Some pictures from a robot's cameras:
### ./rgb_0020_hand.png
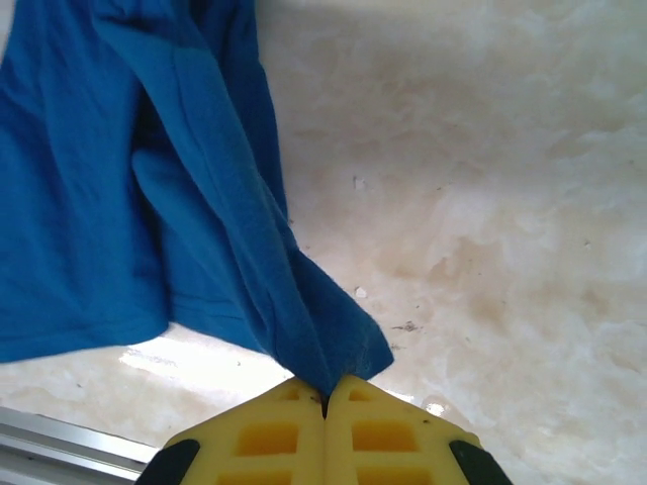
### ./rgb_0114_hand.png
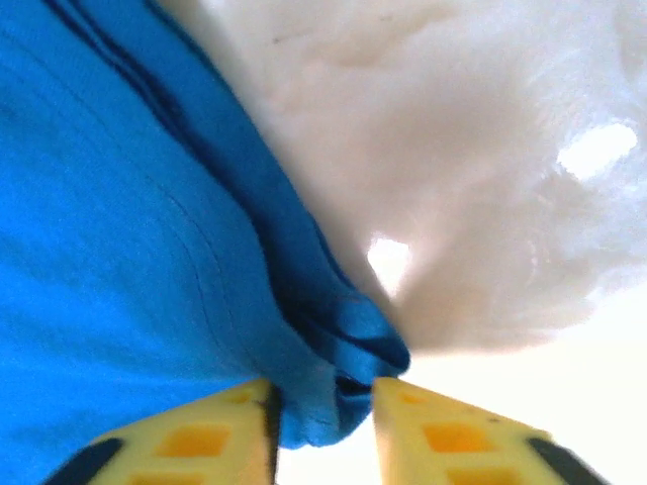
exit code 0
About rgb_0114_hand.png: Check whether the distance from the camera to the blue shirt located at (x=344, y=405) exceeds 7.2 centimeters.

yep

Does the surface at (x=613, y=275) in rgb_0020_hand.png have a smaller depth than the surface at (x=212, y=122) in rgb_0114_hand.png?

nope

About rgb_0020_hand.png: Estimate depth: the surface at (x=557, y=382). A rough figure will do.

26 centimeters

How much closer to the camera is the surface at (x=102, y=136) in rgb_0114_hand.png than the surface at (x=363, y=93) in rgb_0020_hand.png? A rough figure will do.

19 centimeters

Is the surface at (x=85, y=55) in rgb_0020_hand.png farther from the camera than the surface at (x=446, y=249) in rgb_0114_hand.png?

yep

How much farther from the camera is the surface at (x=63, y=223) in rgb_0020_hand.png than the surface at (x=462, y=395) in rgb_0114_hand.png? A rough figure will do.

16 centimeters

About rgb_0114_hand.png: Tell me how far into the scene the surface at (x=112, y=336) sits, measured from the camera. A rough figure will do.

10 centimeters

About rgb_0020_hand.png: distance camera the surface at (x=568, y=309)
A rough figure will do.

26 centimeters

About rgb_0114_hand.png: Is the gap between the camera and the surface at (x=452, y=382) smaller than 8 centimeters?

nope

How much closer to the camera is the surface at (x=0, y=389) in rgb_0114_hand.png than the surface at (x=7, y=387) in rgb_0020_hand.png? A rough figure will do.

17 centimeters

